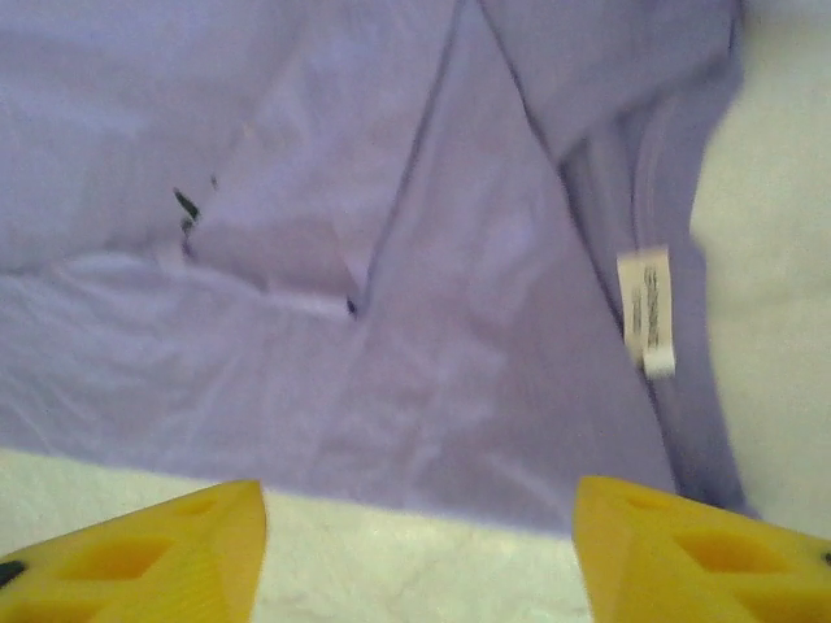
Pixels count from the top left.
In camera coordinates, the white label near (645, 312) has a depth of 19.0 centimeters.
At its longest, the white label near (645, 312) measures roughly 4.8 centimeters.
